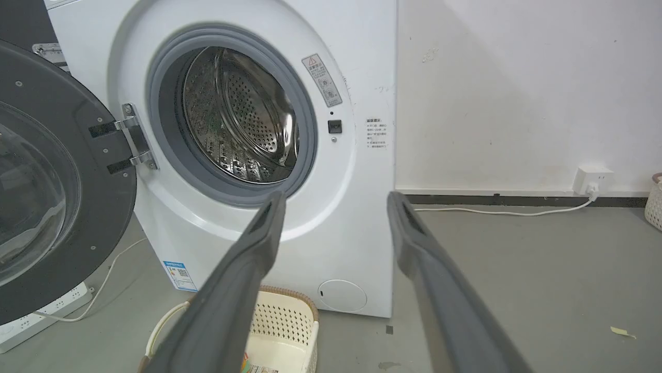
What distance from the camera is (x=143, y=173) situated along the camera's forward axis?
53.7 centimetres

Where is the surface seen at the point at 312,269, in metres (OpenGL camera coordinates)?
(-0.041, -0.182, -0.560)

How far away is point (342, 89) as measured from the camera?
384mm

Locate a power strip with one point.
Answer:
(29, 324)

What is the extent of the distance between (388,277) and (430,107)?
58.4 cm

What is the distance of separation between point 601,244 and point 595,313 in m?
0.29

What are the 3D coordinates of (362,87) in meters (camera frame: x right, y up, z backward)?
(0.044, 0.140, -0.360)

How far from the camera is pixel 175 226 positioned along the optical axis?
58.7cm

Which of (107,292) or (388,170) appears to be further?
(107,292)

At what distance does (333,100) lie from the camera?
0.39 metres

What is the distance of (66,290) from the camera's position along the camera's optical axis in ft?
1.49

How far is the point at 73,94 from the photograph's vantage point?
402 mm

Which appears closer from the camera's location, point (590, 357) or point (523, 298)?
point (590, 357)

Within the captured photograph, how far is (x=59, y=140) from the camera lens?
15.55 inches

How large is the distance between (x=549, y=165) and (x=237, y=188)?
99.2 centimetres

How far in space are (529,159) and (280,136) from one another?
0.84 m

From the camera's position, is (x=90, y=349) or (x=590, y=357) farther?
(x=90, y=349)

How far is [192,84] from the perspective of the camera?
0.53 meters
